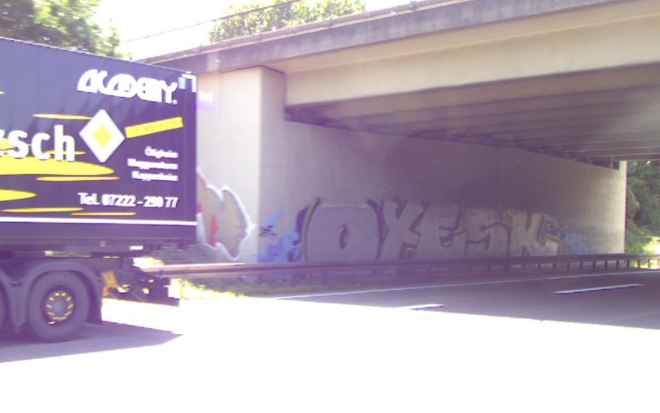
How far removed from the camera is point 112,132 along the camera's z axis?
35.1 feet

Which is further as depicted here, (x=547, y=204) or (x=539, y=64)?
(x=547, y=204)

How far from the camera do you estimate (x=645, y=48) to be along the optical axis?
1775cm

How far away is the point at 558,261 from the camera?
33.5m

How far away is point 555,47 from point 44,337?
13415 mm

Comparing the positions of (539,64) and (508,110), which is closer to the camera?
(539,64)

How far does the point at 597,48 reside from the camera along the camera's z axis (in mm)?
18285

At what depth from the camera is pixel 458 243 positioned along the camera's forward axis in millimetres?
30803

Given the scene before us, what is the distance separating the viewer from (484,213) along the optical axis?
32201 millimetres

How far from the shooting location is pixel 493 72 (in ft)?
64.4

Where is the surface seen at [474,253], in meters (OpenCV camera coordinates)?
(5.45, 1.82, 31.63)

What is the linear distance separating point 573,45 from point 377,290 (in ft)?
23.5

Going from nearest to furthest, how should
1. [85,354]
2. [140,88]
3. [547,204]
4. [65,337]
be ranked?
[85,354], [65,337], [140,88], [547,204]

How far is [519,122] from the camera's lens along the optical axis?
103ft

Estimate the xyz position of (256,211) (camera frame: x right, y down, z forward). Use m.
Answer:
(-2.21, 0.15, 22.43)

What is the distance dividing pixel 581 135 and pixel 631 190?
17733 mm

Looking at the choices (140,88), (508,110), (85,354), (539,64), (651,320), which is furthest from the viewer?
(508,110)

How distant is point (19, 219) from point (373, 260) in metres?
14.7

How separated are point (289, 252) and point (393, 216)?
5339 millimetres

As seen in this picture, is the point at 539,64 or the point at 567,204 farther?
the point at 567,204

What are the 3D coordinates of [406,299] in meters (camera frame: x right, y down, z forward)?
(1.64, 2.02, 17.82)

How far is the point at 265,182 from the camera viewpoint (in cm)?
2250

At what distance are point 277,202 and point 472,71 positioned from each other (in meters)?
6.58
